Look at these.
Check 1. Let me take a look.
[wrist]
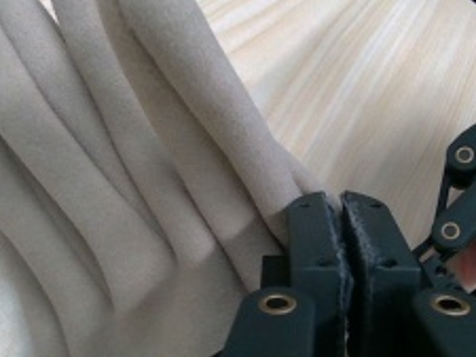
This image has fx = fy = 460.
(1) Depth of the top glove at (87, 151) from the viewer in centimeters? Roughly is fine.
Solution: 13 cm, roughly.
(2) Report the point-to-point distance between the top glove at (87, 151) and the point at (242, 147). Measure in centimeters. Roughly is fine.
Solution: 5 cm or so.
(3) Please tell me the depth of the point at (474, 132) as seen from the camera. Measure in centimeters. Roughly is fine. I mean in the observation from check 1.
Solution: That's 14 cm.
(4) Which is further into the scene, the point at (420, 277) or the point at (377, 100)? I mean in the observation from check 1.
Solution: The point at (377, 100), I'd say.
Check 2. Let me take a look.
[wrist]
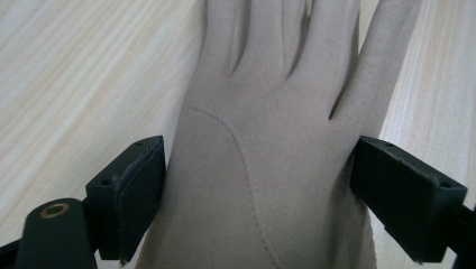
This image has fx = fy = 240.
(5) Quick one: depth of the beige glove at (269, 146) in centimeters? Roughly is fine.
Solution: 10 cm.
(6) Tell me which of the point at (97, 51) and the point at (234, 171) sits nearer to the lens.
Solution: Closer: the point at (234, 171)
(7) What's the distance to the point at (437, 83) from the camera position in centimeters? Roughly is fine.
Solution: I'd say 14 cm.
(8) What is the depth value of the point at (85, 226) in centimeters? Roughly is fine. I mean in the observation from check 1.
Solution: Estimated at 11 cm.
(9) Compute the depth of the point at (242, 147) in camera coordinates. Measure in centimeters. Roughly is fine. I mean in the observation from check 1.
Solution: Its depth is about 11 cm.
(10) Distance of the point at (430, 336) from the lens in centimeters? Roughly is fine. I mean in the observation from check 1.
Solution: 6 cm or so.
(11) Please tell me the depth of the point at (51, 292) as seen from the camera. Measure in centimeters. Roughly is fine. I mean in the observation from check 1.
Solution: Close to 11 cm.
